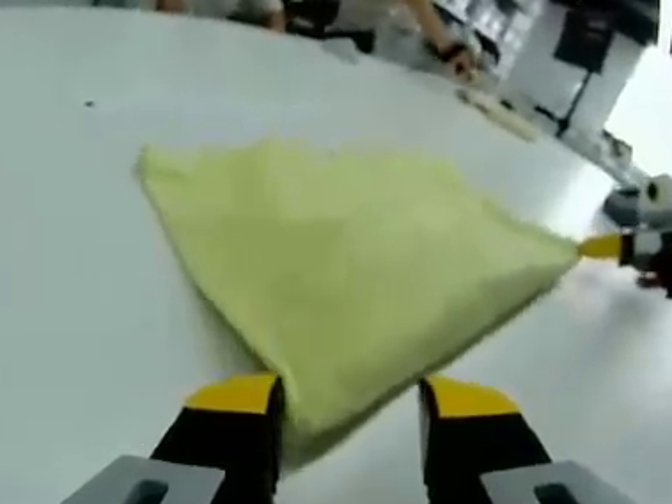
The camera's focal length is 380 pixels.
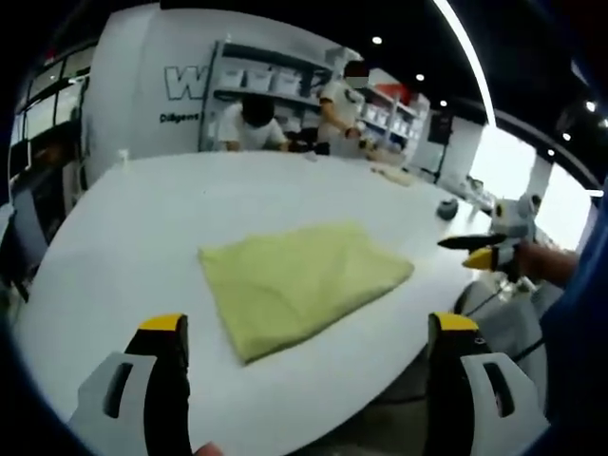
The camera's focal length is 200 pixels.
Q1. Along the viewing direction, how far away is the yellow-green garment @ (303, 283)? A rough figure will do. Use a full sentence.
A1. The yellow-green garment @ (303, 283) sits 12in from the camera.

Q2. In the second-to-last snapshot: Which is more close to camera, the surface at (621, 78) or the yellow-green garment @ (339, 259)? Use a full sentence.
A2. Of the yellow-green garment @ (339, 259) and the surface at (621, 78), the one nearer the lens is the yellow-green garment @ (339, 259).

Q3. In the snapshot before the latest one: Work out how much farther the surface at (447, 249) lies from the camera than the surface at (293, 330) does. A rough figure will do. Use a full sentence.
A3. Relative to the surface at (293, 330), the surface at (447, 249) is further back by 4in.

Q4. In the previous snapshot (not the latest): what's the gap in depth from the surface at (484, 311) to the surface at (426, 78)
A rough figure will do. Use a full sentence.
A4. Depth-wise, the surface at (426, 78) exceeds the surface at (484, 311) by 37in.

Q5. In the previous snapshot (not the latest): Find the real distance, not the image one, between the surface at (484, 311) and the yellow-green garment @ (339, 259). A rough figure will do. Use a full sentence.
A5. The vector from the surface at (484, 311) to the yellow-green garment @ (339, 259) has a length of 4in.

